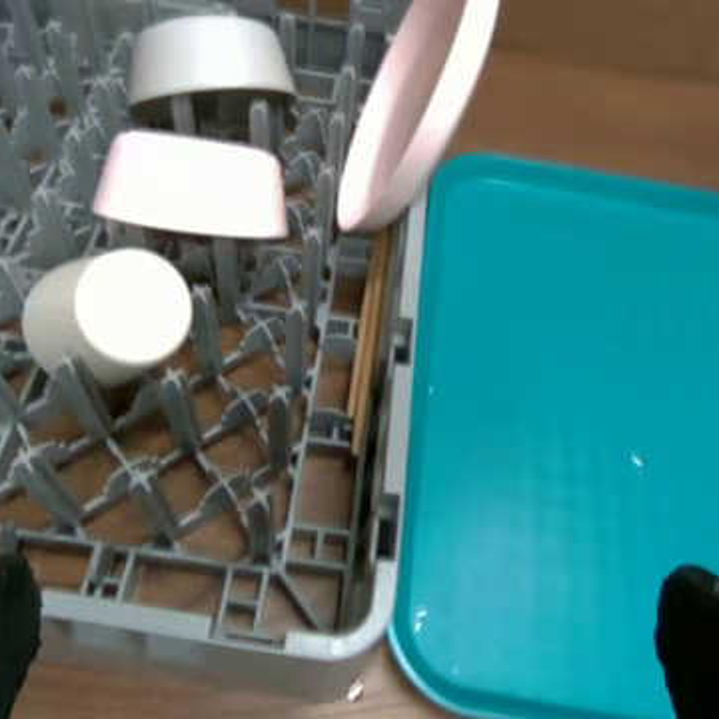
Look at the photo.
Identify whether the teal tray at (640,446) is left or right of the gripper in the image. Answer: Right, that's it.
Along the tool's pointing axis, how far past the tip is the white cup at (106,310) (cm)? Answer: 21.1 cm in the pointing direction.
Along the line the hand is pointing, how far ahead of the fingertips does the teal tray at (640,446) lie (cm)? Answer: Approximately 27.9 cm.
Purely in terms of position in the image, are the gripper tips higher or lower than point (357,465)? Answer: The gripper tips are lower in the image.
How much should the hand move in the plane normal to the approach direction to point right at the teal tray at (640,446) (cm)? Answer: Move 18.6 cm right and 15.9 cm down.
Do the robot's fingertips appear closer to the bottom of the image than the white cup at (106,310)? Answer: Yes.
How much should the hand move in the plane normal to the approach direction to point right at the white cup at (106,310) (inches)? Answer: Shift 4.5 in left and 1.5 in down.
